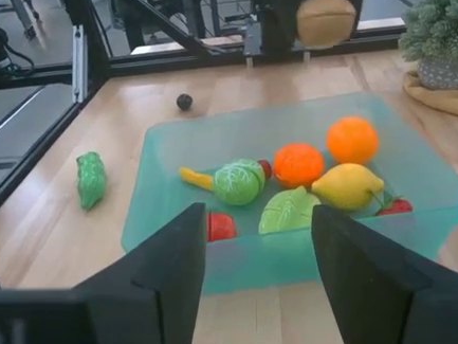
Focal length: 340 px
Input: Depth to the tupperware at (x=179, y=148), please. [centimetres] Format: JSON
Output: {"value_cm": 39.5}
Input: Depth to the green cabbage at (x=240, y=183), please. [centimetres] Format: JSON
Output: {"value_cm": 33.4}
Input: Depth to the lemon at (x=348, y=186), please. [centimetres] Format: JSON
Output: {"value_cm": 30.9}
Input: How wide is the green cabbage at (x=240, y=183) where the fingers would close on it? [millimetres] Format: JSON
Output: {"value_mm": 52}
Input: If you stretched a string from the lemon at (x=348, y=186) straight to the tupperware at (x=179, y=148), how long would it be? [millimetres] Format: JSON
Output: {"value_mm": 191}
